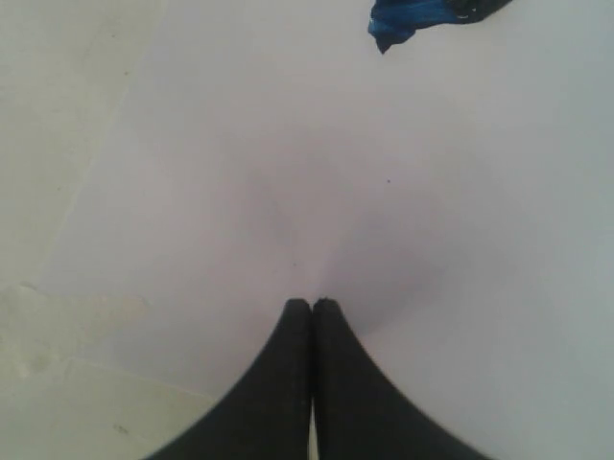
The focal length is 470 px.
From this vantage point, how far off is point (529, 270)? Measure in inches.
6.4
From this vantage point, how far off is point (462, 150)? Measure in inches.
6.3
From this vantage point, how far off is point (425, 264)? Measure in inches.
5.9
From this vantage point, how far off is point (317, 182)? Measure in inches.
5.6
